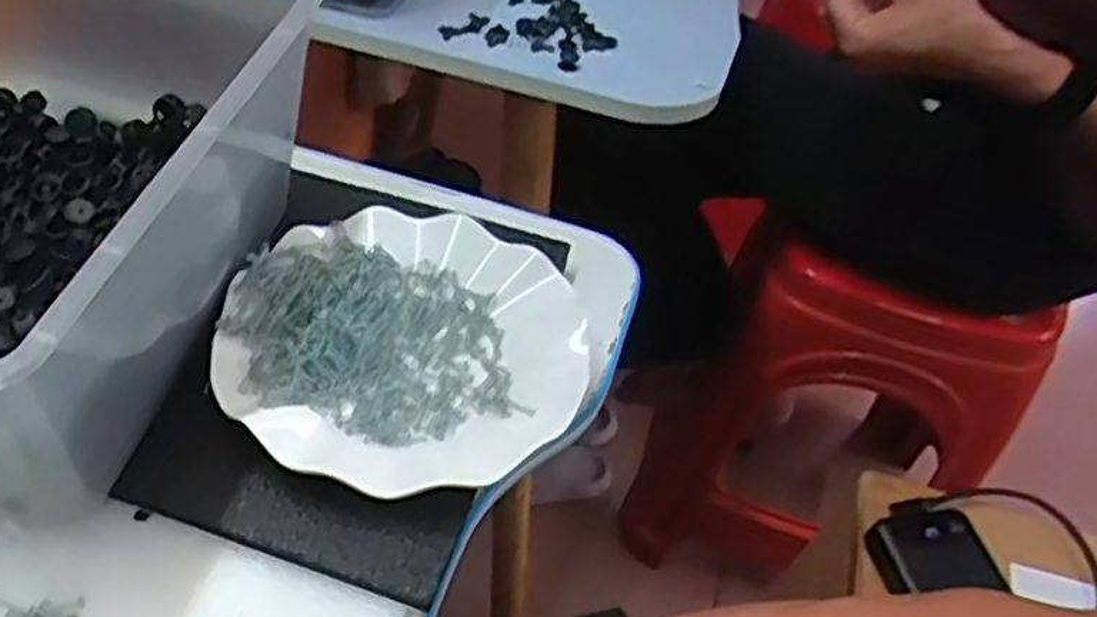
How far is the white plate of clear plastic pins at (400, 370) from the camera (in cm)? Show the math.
Opposite edges: (209, 355), (591, 355)
Real span ≈ 19.6 cm
Apparent span = 591 - 209 = 382 px
Focal length ≈ 940 px
Depth = focal length * real span / apparent span = 940 * 19.6 / 382 = 48.2 cm
